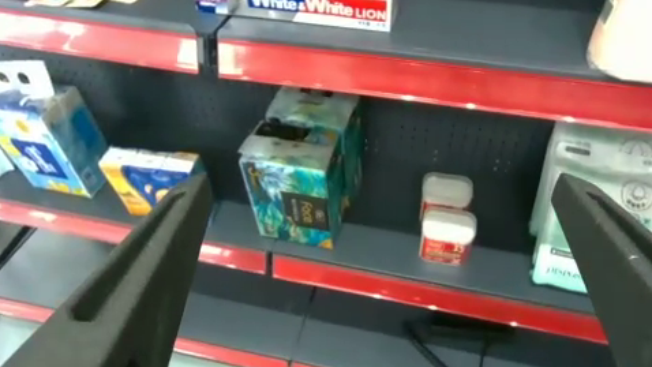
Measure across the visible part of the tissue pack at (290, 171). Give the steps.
Actual size ≈ 19.0 cm
Edge pixels: (285, 240), (295, 125)
Apparent size = sqrt((295 - 285)^2 + (240 - 125)^2) = 115 px
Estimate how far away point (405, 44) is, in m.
0.44
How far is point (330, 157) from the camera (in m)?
0.63
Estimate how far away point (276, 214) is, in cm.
69.7
